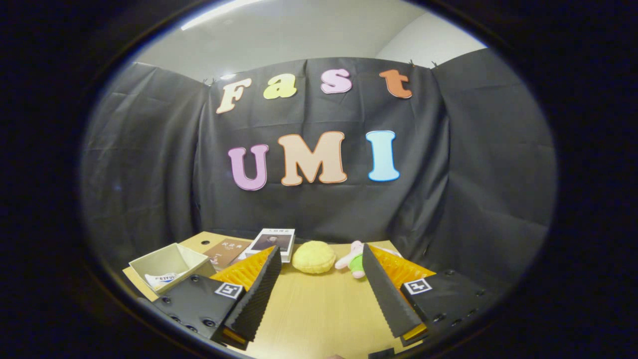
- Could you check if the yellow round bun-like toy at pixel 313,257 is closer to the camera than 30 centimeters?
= no
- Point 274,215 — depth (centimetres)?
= 98.4
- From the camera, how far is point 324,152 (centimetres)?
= 90.9
